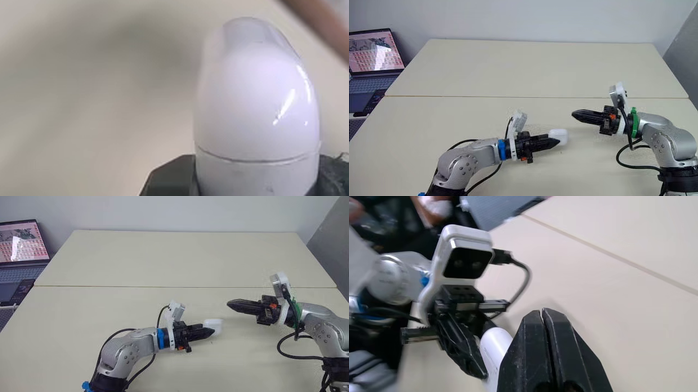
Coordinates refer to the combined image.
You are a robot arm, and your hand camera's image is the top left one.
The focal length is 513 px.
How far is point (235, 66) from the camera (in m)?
0.079
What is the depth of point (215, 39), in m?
0.091
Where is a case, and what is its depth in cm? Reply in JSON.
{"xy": [256, 151], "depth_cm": 7.5}
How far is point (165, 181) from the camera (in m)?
0.079
